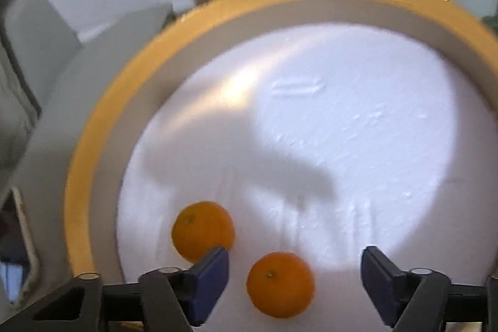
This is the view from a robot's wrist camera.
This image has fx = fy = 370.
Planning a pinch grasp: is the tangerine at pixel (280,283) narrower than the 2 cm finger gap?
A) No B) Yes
A)
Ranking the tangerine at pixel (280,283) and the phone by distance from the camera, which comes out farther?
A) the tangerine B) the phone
B)
